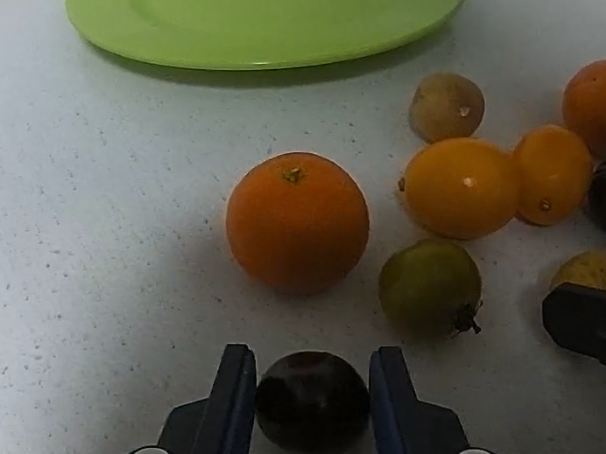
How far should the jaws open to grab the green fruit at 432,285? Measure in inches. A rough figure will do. Roughly 1 inch.
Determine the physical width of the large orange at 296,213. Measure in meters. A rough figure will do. Approximately 0.04 meters.
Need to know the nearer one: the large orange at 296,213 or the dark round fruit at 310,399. That's the dark round fruit.
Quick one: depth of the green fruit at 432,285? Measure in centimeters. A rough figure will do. 14 centimeters, roughly.
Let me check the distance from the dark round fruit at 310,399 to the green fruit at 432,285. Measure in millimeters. Best guess: 44 millimeters.
